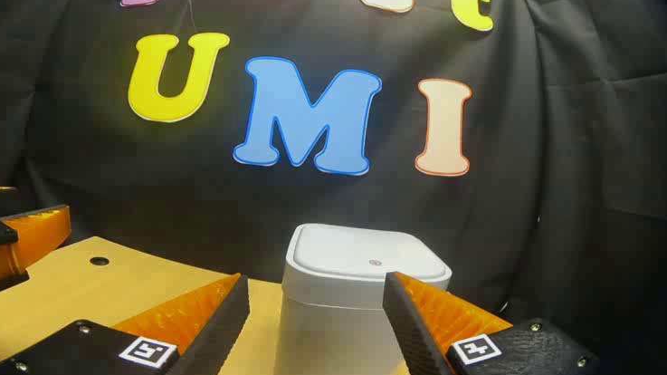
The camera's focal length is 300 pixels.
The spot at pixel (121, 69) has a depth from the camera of 0.574 metres.
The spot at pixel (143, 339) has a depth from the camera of 0.065 metres.
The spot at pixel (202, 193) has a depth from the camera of 0.668 metres.
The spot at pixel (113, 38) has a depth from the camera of 0.547 metres.
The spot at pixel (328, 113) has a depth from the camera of 0.677 metres.
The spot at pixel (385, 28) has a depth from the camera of 0.671 metres.
